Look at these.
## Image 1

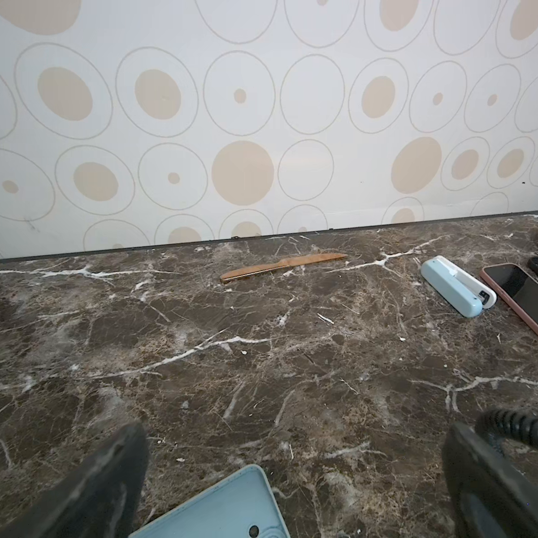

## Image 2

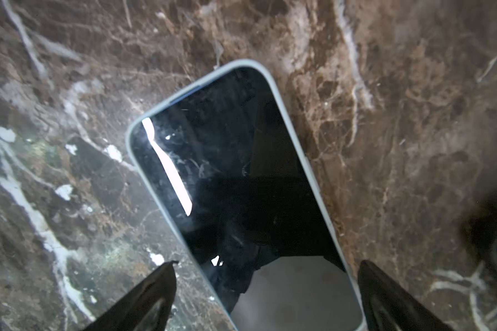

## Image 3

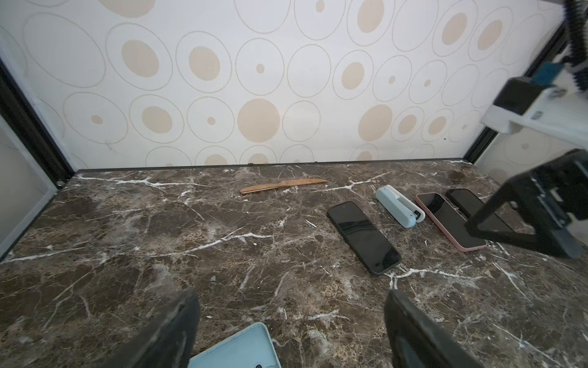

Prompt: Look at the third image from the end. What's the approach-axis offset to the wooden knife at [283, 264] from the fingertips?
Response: The forward offset of the wooden knife at [283, 264] from the gripper's fingertips along the gripper's axis is 37.6 cm.

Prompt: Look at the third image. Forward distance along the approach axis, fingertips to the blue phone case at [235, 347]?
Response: Moving straight along its axis, the tool tip reaches the level of the blue phone case at [235, 347] after 8.4 cm.

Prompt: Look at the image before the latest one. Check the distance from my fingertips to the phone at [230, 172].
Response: Measured at the fingertips, my distance to the phone at [230, 172] is 5.0 cm.

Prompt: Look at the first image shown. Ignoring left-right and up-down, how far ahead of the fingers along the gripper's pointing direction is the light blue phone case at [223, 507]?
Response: The gripper's remaining advance to be level with the light blue phone case at [223, 507] is 8.3 cm.

